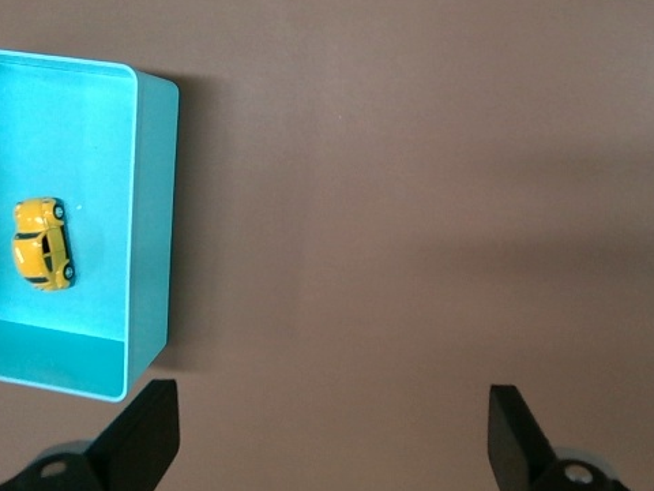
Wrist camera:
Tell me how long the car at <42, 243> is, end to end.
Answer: 10.3 centimetres
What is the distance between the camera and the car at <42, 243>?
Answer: 56.6 centimetres
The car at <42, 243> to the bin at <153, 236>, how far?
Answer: 13.8 centimetres
